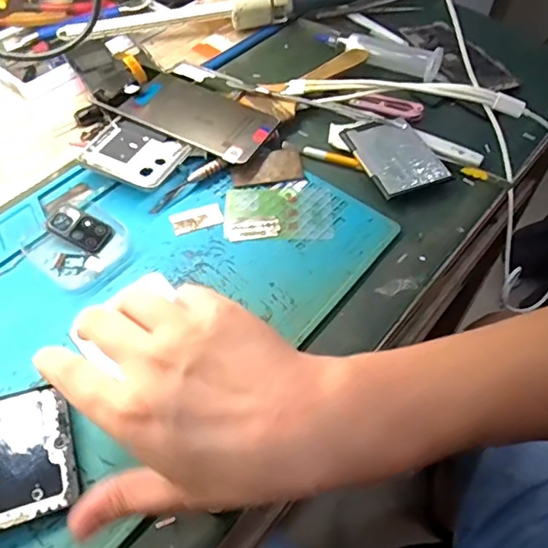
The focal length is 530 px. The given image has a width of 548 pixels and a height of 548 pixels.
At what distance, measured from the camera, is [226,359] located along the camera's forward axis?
0.784 ft

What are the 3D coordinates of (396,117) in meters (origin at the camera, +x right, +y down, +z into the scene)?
(0.115, -0.146, 0.486)

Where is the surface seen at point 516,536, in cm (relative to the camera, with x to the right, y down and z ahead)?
(23.0, 24.8, 50.6)

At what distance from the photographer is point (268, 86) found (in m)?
0.50

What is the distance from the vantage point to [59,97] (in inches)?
20.21

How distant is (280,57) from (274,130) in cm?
14.0

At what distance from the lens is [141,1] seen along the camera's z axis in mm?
587

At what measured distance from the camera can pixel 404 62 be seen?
523 mm

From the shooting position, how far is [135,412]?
23.3 cm

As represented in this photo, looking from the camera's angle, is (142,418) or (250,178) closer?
(142,418)

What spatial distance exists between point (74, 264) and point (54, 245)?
2.2 centimetres

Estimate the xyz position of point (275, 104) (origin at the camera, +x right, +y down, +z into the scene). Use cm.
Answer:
(0.1, -15.7, 48.7)

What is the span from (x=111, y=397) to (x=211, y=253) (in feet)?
0.59

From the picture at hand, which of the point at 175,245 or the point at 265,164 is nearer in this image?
the point at 175,245

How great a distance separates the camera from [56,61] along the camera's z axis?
54.3 centimetres

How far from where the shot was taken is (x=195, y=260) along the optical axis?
1.313ft

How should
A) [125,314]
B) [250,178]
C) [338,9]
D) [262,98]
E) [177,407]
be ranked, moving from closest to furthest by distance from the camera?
[177,407] < [125,314] < [250,178] < [262,98] < [338,9]

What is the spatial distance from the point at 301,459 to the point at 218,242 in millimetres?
220

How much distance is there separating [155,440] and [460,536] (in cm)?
47.3

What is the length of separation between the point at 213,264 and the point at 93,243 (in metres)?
0.09

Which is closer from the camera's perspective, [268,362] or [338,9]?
[268,362]

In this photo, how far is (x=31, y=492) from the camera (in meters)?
0.30

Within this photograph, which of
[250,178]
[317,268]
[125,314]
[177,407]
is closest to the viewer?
[177,407]
